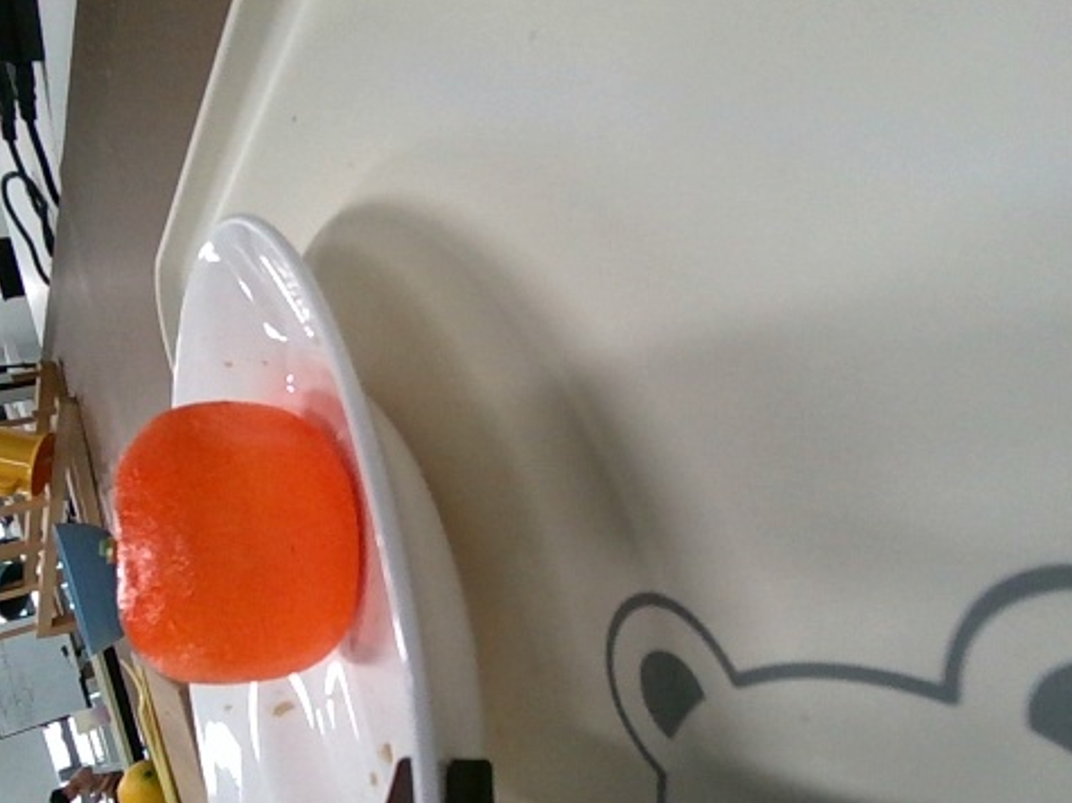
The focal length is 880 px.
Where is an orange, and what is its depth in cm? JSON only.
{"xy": [240, 519], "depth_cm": 20.6}
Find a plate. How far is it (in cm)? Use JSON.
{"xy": [301, 749], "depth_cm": 28.6}
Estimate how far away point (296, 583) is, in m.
0.212
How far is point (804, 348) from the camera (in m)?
0.108
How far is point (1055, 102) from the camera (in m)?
0.078
